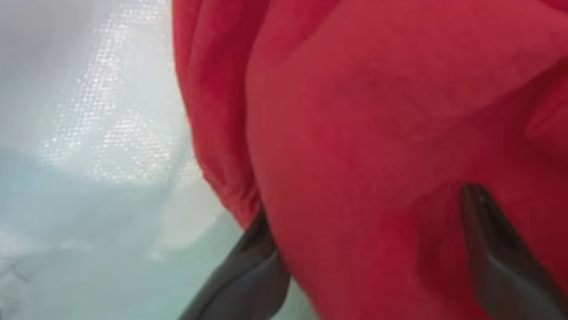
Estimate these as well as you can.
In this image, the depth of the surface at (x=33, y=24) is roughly five inches.
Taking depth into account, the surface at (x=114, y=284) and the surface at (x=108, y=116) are two inches apart.
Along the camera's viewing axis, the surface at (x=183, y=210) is six inches out.
